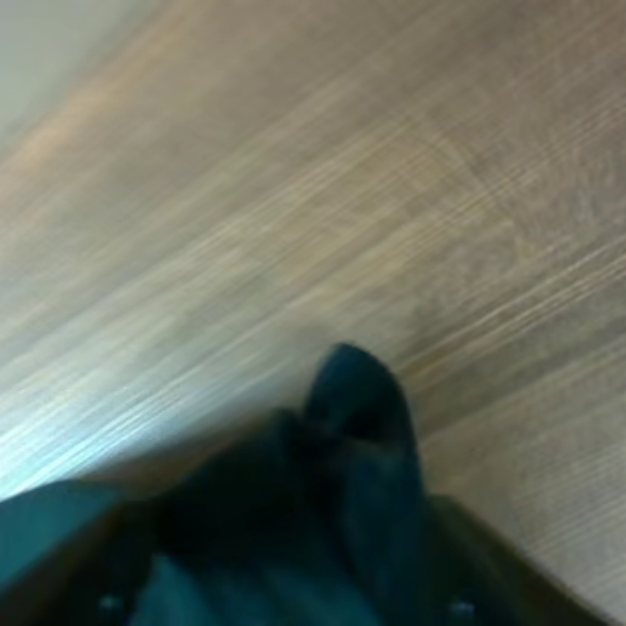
How far in front of the end effector tip, along its axis, is the fabric at (299, 536), in cm? No need to be exact.
Answer: 9
I want to point straight at the fabric at (299, 536). In my camera view, up or down?
Answer: down
